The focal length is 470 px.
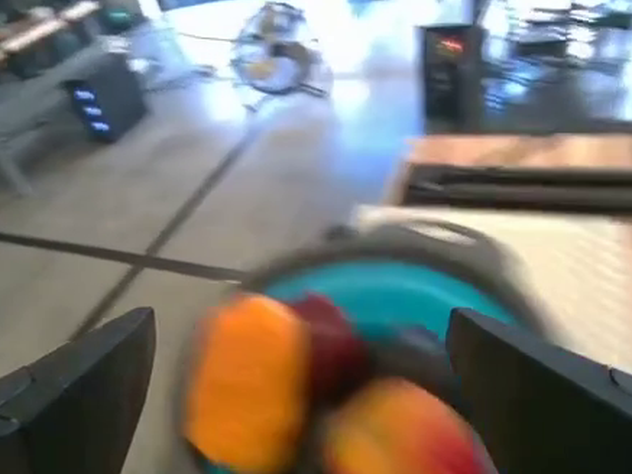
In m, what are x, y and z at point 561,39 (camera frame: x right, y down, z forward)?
(1.170, -0.946, 2.387)

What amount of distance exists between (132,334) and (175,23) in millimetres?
4950

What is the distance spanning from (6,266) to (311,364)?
2535 millimetres

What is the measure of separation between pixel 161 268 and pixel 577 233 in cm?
173.4

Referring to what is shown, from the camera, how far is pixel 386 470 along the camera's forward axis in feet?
0.62

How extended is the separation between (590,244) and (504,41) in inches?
87.89

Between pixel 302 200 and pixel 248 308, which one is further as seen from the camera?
pixel 302 200

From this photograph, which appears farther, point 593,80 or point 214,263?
point 593,80

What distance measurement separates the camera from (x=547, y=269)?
546mm

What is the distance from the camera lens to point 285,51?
9.604 feet

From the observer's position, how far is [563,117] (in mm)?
2158

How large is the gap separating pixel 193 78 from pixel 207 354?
3941 mm

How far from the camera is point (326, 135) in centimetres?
262.3

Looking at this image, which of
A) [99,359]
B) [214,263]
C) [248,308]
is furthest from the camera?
[214,263]

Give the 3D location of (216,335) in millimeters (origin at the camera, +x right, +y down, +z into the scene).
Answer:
(-51, 51, 234)

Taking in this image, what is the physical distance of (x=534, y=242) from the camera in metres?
0.58

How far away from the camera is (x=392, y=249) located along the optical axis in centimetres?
30.6

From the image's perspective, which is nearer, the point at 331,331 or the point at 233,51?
the point at 331,331

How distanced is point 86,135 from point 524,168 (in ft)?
11.44

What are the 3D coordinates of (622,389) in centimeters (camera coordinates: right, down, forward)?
(4.4, 2.2, 7.2)

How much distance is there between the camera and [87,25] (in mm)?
3231

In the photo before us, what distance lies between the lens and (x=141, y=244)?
7.059 feet

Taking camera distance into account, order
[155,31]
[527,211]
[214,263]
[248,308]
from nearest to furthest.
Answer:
1. [248,308]
2. [527,211]
3. [214,263]
4. [155,31]
